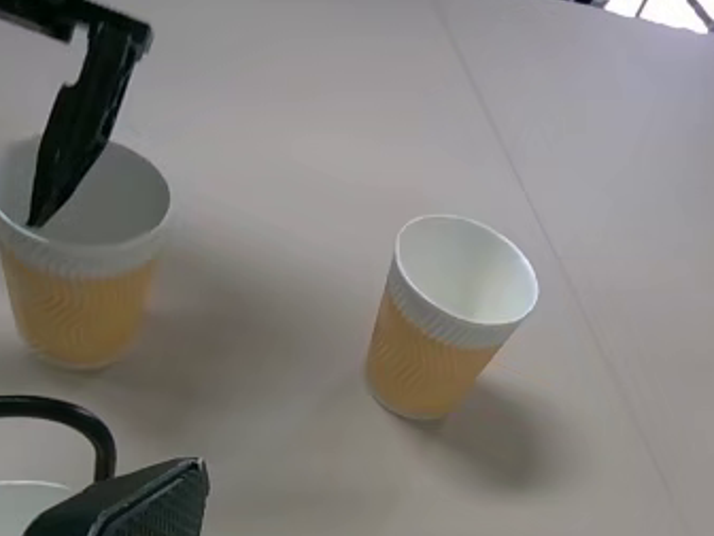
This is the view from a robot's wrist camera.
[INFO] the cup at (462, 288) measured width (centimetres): 6
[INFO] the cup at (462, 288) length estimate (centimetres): 10
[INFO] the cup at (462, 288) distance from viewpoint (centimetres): 43
